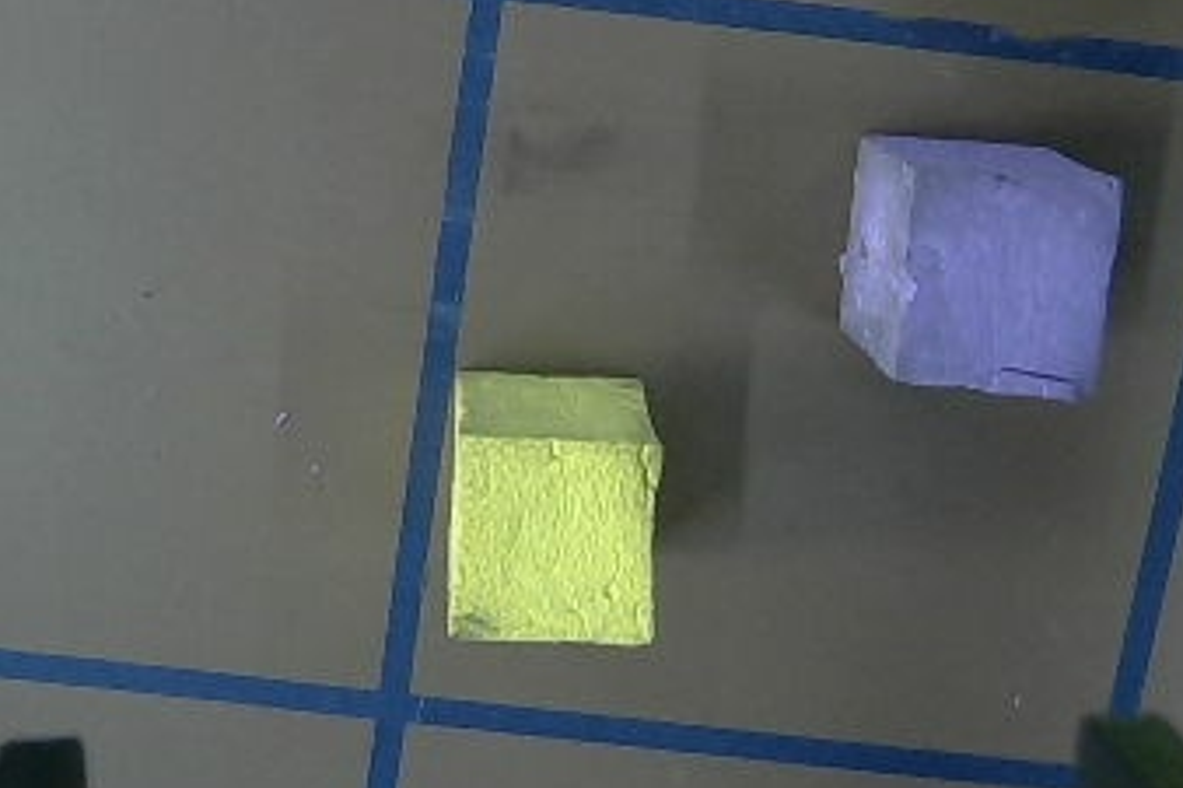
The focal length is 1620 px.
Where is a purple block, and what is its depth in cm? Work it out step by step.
Location: (981, 250)
Endpoints: (849, 251), (1107, 281)
Span in pixels = sqrt((1107 - 849)^2 + (281 - 251)^2) = 260 px
True span: about 7.4 cm
Distance = focal length * true span / span in pixels = 1620 * 7.4 / 260 = 46.1 cm
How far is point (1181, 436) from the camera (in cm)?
51.7
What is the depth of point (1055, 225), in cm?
43.6
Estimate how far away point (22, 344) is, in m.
0.510
